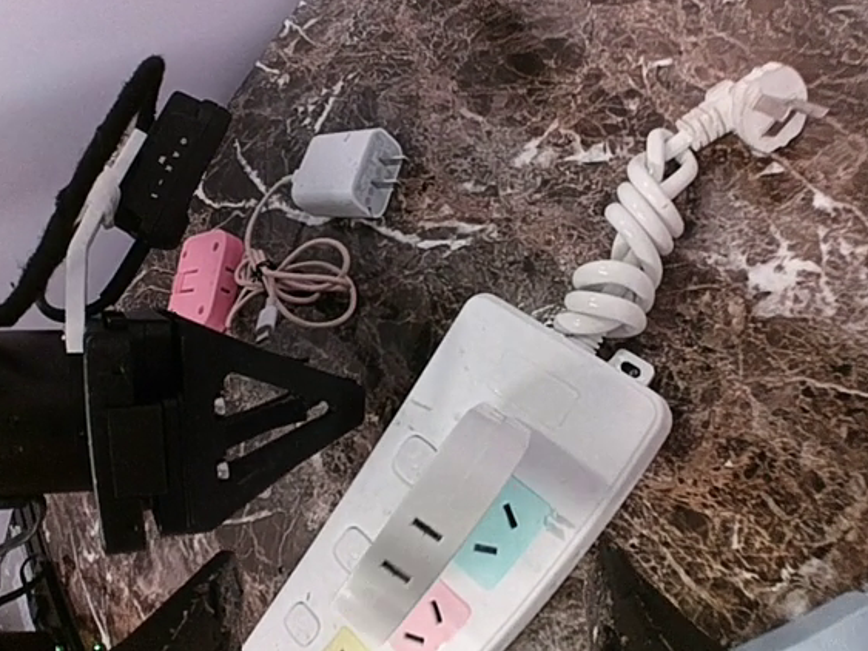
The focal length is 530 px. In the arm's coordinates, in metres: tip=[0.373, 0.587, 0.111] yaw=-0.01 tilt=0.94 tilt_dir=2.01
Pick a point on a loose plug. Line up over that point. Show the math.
Loose plug: at (767, 104)
Going straight down, the gripper lands at: (444, 574)
Error right in the picture ~ 0.103 m
Error up in the picture ~ 0.132 m
Picture right, in the arm's axes = (cos(yaw), sin(yaw)) = (cos(-0.01), sin(-0.01)) = (1.000, -0.010)
Picture up, in the arm's axes = (-sin(yaw), cos(yaw)) = (0.010, 1.000)
Move = error right * picture right + error up * picture up = 0.103 * (1.000, -0.010) + 0.132 * (0.010, 1.000) = (0.104, 0.131) m
Target = tip + move = (0.373, 0.587) + (0.104, 0.131) = (0.477, 0.718) m
Length of the move = sqrt(0.104**2 + 0.131**2) = 0.167 m
Lined up to begin with (within 0.02 m)? 0.167 >= 0.02, so no
